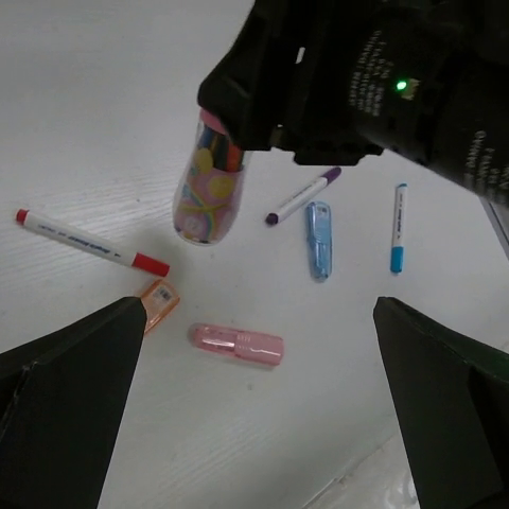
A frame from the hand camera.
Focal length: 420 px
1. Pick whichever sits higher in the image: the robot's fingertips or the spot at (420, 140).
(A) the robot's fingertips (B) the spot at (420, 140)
B
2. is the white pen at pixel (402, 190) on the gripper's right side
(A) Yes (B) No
A
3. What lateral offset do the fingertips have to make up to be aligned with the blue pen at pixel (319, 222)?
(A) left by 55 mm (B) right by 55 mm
B
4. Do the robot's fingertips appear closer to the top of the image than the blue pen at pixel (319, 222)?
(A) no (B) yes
A
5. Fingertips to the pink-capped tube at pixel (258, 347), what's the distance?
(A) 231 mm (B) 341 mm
A
